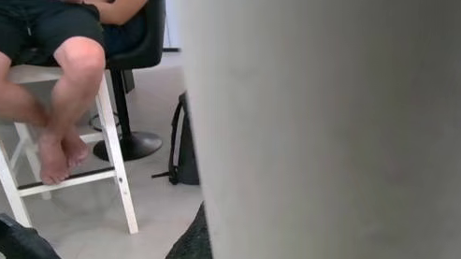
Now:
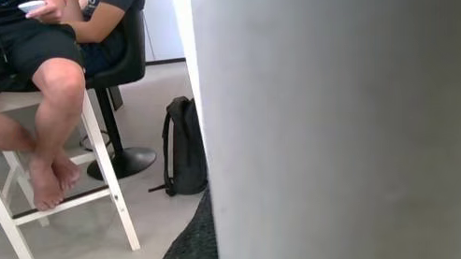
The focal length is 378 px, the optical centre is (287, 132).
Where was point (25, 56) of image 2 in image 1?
[49, 31]
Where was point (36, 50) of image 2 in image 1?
[60, 26]
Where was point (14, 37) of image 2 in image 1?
[40, 11]
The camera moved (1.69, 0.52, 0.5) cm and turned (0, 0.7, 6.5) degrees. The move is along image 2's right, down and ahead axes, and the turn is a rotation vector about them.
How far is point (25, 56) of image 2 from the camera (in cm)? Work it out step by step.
In image 1: (49, 31)
Lens distortion: small
With the camera's turn undone = (49, 31) rotated by (0, -0.7, -6.5) degrees = (32, 58)
Parallax in x = 32 - 25 = 7 px, too small to triangulate
Depth ≈ 106.7 cm
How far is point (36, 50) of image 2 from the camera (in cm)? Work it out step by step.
In image 1: (60, 26)
Lens distortion: small
With the camera's turn undone = (60, 26) rotated by (0, -0.7, -6.5) degrees = (43, 52)
Parallax in x = 43 - 36 = 7 px, too small to triangulate
Depth ≈ 107.5 cm
